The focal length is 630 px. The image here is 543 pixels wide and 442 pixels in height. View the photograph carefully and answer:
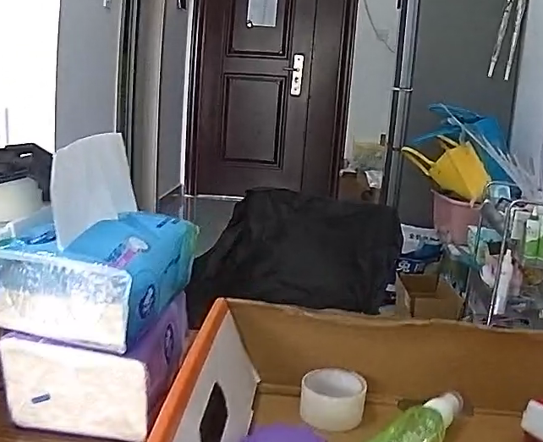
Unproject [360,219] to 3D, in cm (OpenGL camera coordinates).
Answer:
(23.6, 0.6, -168.0)

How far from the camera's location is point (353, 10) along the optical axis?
4.451m

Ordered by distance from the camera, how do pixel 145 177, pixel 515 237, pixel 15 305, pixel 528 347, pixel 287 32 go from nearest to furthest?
1. pixel 15 305
2. pixel 528 347
3. pixel 515 237
4. pixel 145 177
5. pixel 287 32

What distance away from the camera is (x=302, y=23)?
4522 millimetres

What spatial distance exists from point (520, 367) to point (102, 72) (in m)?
3.009

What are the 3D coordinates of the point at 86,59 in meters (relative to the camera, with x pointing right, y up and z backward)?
(-0.866, 0.795, -2.871)

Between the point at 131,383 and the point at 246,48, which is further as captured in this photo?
the point at 246,48

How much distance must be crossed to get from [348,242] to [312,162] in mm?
3104

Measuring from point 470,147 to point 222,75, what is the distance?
2.537 meters

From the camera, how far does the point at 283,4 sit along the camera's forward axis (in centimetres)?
450.8

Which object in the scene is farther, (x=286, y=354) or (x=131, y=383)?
(x=286, y=354)

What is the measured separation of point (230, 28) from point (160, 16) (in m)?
0.791

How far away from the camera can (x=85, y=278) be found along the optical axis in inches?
13.97

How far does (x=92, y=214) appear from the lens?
39.7 cm

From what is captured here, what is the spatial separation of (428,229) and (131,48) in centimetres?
202.0

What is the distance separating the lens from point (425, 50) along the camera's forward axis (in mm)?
2843

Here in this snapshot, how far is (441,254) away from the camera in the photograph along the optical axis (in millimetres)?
2638

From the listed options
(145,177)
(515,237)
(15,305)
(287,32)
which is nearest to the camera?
(15,305)

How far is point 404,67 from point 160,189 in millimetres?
2016

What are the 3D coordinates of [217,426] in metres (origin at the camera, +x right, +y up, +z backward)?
(-0.031, -0.114, -0.340)

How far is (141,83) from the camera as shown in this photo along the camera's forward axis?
3904 millimetres

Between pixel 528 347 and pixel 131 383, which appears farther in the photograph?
pixel 528 347

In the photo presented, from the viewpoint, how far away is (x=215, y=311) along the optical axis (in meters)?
0.412
